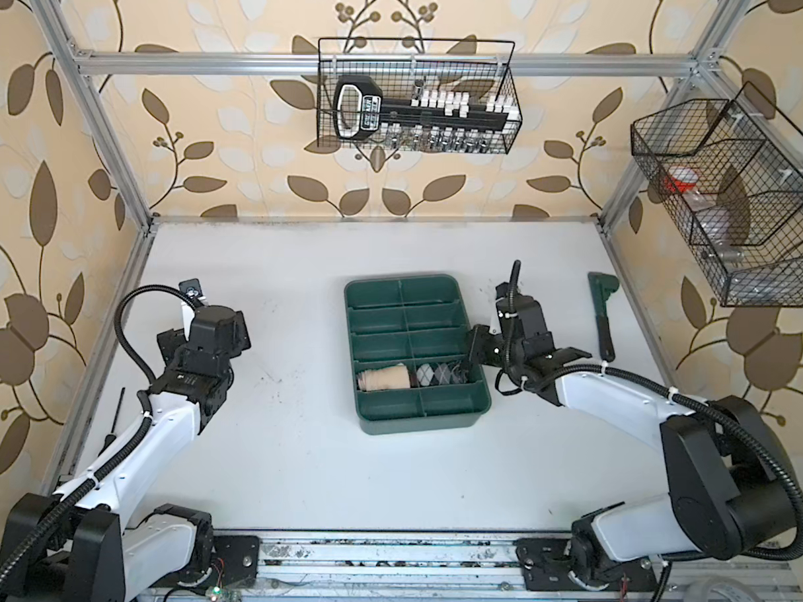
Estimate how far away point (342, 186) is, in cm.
118.6
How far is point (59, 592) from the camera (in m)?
0.41
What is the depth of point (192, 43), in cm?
92.1
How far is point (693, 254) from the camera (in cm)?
75.5
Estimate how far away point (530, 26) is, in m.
0.89
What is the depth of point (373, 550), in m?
0.77
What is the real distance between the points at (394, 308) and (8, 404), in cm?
69.1
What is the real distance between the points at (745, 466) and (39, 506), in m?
0.67
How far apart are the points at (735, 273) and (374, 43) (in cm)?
69.0
